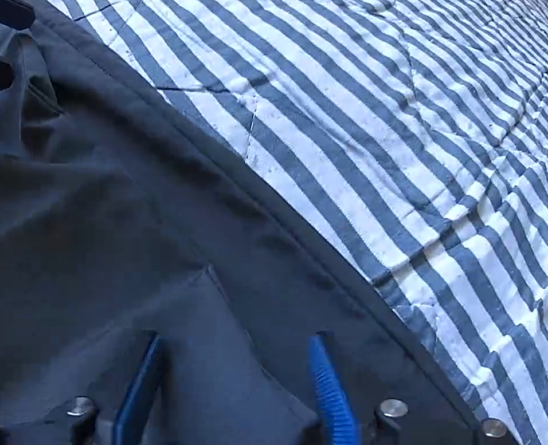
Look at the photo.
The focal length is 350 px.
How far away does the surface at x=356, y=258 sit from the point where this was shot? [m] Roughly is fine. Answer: 0.15 meters
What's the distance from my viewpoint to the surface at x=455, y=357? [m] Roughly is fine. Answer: 0.13 meters
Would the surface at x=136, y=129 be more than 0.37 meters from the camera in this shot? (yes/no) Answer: No
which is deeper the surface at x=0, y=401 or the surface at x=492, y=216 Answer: The surface at x=492, y=216
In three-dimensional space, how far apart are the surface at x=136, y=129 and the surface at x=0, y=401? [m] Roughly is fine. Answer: 0.14 meters
